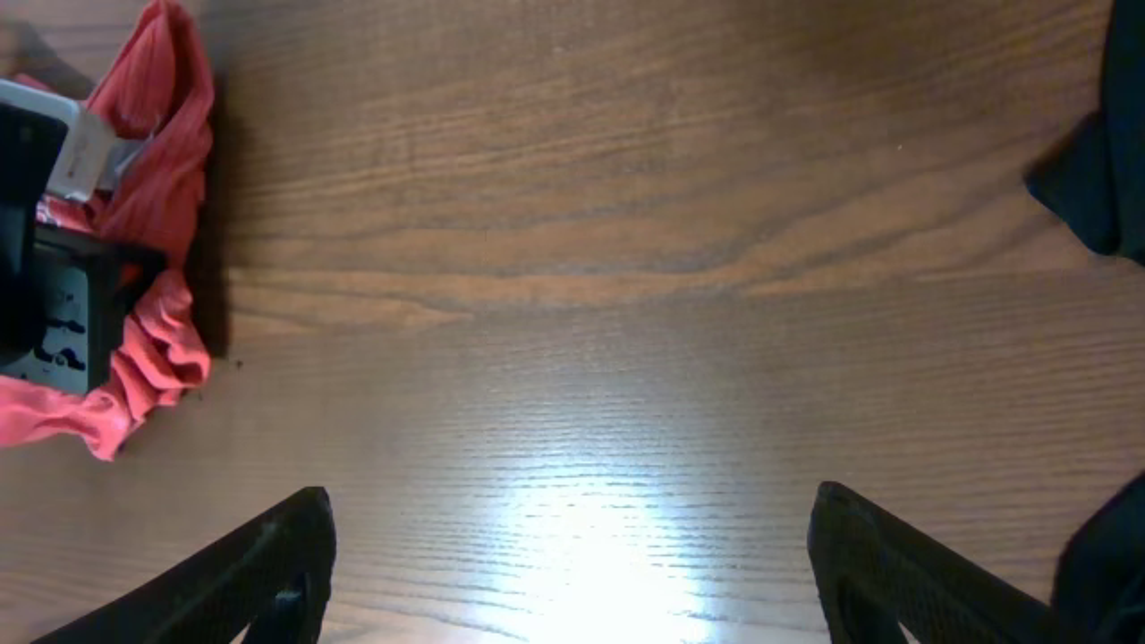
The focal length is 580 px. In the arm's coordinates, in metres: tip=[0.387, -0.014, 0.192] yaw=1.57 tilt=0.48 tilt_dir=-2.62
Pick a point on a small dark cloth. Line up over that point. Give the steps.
Small dark cloth: pixel (1086, 181)
Where the gripper would land: (671, 384)
Offset right in the picture ~ 0.168 m
Offset up in the picture ~ 0.090 m
Picture right, in the arm's axes = (cos(yaw), sin(yaw)) = (cos(1.57), sin(1.57)) = (0.001, 1.000)
Picture up, in the arm's axes = (-sin(yaw), cos(yaw)) = (-1.000, 0.001)
Move = offset right * picture right + offset up * picture up = 0.168 * (0.001, 1.000) + 0.090 * (-1.000, 0.001) = (-0.090, 0.168) m
New position = tip + move = (0.387, -0.014) + (-0.090, 0.168) = (0.297, 0.154) m
Length of the move = sqrt((-0.090)**2 + 0.168**2) = 0.191 m
Already lined up (within 0.02 m)? 0.191 >= 0.02, so no
